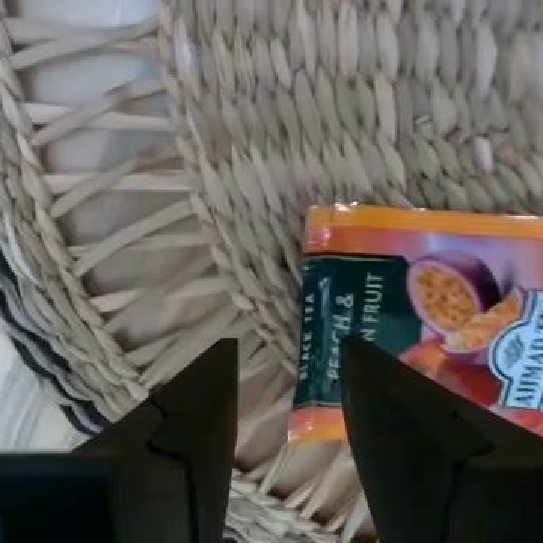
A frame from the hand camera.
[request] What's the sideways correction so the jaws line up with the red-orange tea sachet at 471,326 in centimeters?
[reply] right: 4.2 cm
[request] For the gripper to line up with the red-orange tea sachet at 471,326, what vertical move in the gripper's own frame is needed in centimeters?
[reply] up: 0.5 cm
